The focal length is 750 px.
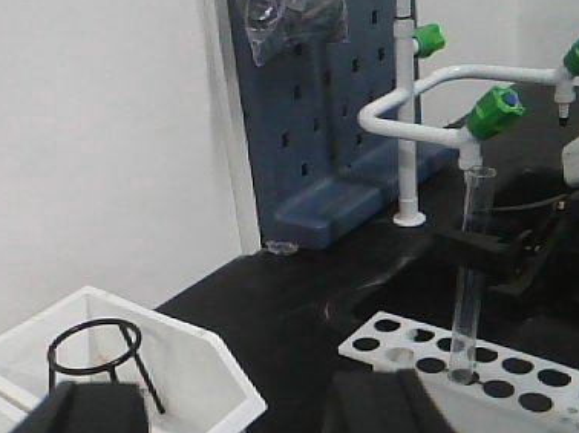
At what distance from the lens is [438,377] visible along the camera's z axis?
2.005ft

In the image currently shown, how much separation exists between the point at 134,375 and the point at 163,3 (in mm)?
429

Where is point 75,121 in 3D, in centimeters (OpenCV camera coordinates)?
(-23.0, -10.2, 79.8)

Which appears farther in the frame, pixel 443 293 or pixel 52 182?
pixel 443 293

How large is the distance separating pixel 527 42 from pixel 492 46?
104 millimetres

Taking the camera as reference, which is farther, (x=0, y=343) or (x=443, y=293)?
(x=443, y=293)

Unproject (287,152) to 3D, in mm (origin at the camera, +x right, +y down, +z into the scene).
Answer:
(-4, -89, 1045)

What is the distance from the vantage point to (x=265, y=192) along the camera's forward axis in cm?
102.5

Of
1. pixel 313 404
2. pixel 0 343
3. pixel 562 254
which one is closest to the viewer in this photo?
pixel 562 254

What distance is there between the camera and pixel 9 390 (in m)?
0.615

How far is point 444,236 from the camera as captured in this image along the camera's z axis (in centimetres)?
54.3

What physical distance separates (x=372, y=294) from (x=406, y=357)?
0.291m

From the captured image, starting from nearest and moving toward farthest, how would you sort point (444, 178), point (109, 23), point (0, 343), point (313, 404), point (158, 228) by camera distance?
point (0, 343)
point (313, 404)
point (109, 23)
point (158, 228)
point (444, 178)

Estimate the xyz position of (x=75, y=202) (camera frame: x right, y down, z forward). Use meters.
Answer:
(-0.236, -0.015, 0.816)

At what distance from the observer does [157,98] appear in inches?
34.78

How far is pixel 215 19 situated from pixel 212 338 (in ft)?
1.436

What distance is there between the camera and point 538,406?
1.872ft

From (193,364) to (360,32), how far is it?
0.631 meters

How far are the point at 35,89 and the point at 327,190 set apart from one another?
1.551 ft

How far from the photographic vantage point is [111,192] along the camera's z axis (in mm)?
853

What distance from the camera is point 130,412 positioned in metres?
0.114

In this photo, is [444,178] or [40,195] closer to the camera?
[40,195]

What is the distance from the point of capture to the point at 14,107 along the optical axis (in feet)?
2.421
